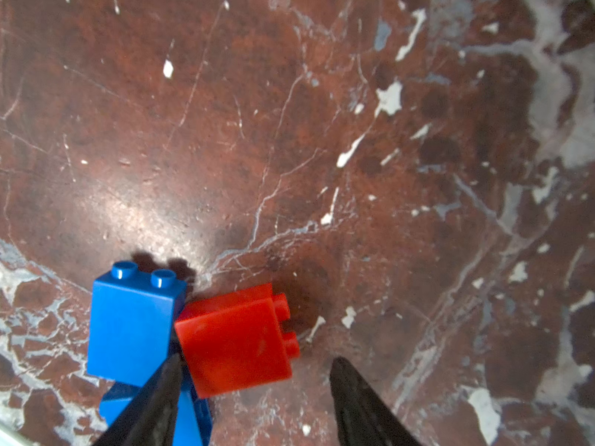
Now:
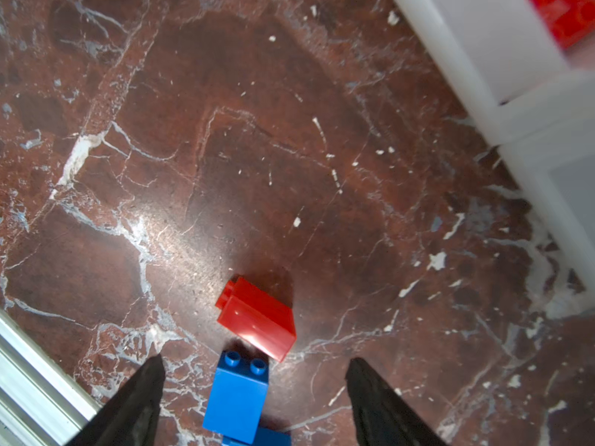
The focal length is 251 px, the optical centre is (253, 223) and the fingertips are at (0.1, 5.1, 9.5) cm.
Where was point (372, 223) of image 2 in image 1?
[282, 52]
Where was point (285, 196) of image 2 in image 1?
[144, 28]
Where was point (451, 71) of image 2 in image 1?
out of view
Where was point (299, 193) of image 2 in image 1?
[164, 19]
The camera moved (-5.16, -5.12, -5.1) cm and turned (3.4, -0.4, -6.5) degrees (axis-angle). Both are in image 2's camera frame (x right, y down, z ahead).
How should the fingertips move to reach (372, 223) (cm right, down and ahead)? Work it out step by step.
In image 1: (282, 52)
Lens distortion: small
Corrected for the turn = (282, 52) rotated by (-3.4, 0.4, 6.5) degrees = (300, 77)
Parallax in y = 77 - 223 = -146 px
Pixels from centre = 77 - 223 = -146 px
Depth = (focal length * move down - pixels from centre * move ahead) / parallax = (251 * (-5.12) - (-146) * (-5.1)) / (-146) = (-1285.12 - 744.6) / (-146) = -2029.72 / (-146) = 13.9 cm
Right of the camera = (x - centre x) * depth / focal length = (372 - 253) * 13.9 / 251 = 6.6 cm
Down from the camera = (y - centre y) * depth / focal length = (223 - 223) * 13.9 / 251 = 0.0 cm
Offset = (right, down, depth) - fingertips = (6.6, 0.0, 13.9) - (0.1, 5.1, 9.5) = (6.5, -5.1, 4.4) cm
Is that point where the fingertips would close? no
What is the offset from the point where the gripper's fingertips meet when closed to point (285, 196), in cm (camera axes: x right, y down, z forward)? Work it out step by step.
In image 1: (144, 28)
Lens distortion: small
Corrected for the turn = (144, 28) rotated by (-3.4, 0.4, 6.5) degrees = (172, 41)
Parallax in y = 41 - 196 = -155 px
Pixels from centre = 41 - 223 = -182 px
Depth = (focal length * move down - pixels from centre * move ahead) / parallax = (251 * (-5.12) - (-182) * (-5.1)) / (-155) = (-1285.12 - 928.2) / (-155) = -2213.32 / (-155) = 14.3 cm
Right of the camera = (x - centre x) * depth / focal length = (285 - 253) * 14.3 / 251 = 1.8 cm
Down from the camera = (y - centre y) * depth / focal length = (196 - 223) * 14.3 / 251 = -1.5 cm
Offset = (right, down, depth) - fingertips = (1.8, -1.5, 14.3) - (0.1, 5.1, 9.5) = (1.7, -6.6, 4.8) cm
Is that point where the fingertips would close? no
